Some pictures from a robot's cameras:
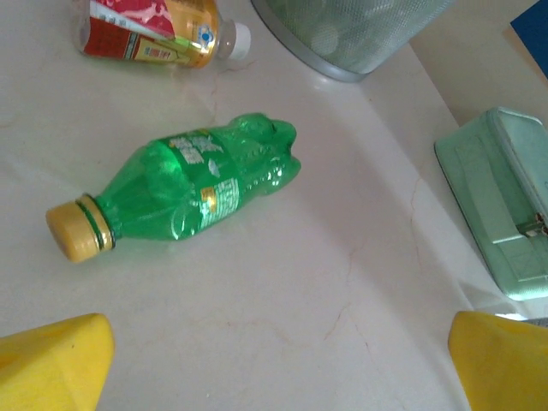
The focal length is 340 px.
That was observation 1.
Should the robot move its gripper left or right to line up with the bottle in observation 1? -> Left.
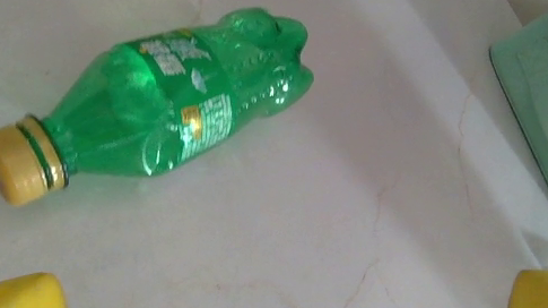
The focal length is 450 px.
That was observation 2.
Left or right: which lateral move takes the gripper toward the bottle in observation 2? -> Left.
